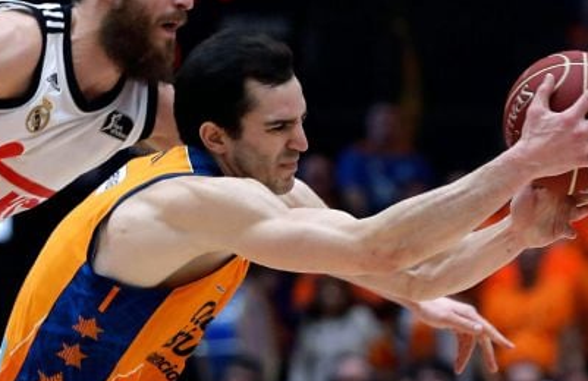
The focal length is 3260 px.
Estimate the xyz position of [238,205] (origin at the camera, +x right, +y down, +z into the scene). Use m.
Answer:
(-0.12, 0.03, 7.15)

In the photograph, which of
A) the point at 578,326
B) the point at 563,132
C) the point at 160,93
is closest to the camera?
the point at 563,132

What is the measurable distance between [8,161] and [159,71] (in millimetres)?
491

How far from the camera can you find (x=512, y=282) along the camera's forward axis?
18.5 metres

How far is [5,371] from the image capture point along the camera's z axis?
7.63 m

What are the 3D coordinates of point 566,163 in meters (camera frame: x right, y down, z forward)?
(0.59, -0.06, 7.01)

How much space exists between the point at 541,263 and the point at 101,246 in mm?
11603

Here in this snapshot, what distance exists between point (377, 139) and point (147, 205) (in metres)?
13.6

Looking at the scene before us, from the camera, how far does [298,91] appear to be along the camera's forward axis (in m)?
7.69

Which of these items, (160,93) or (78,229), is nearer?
(78,229)

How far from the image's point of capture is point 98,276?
7.41m

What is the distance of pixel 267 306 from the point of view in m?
18.9

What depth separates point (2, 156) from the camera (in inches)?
347

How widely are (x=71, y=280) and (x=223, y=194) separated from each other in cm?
52

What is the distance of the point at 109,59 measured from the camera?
8.69 meters

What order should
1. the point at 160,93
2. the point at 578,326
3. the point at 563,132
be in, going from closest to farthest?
1. the point at 563,132
2. the point at 160,93
3. the point at 578,326

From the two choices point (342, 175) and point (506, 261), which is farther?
point (342, 175)

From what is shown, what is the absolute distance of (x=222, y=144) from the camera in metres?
7.68

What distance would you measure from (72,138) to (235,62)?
4.39 ft

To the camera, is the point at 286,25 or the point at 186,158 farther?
the point at 286,25

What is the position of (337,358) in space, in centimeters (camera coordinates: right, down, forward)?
(24, 92, 1787)

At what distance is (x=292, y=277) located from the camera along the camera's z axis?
63.5 feet

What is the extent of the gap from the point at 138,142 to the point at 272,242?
7.22ft
